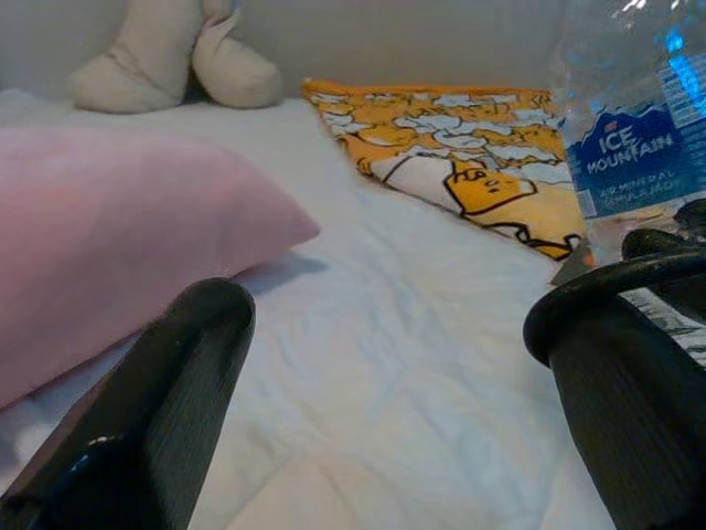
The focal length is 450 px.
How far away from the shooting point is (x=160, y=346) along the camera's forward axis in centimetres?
6.9

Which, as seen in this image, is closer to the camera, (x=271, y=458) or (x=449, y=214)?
(x=271, y=458)

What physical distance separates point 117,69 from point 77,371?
0.90 meters

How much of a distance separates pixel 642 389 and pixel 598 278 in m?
0.02

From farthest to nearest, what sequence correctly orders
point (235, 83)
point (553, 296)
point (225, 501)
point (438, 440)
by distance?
point (235, 83)
point (438, 440)
point (225, 501)
point (553, 296)

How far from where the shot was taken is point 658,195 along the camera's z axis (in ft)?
0.48

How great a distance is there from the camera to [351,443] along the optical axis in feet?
0.96

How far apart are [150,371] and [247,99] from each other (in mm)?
1088

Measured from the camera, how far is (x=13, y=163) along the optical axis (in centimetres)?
27.4

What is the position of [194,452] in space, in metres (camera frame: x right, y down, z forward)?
(-0.027, 0.030, 0.073)

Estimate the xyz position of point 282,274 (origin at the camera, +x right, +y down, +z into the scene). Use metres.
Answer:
(-0.076, 0.007, 0.452)

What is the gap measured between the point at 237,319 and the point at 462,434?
0.25 meters

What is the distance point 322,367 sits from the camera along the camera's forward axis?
1.139ft

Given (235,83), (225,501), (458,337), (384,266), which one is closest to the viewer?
(225,501)

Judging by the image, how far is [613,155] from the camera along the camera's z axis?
156 millimetres

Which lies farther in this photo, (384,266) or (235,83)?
(235,83)

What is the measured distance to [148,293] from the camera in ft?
1.06

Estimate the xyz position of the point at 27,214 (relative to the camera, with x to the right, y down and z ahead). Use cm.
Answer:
(-19.0, -3.0, 25.6)

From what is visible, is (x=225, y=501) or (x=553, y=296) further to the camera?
(x=225, y=501)

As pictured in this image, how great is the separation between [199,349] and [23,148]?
0.30m

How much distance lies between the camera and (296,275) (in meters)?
0.45

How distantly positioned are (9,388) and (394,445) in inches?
9.15

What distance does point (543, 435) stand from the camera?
0.987 feet
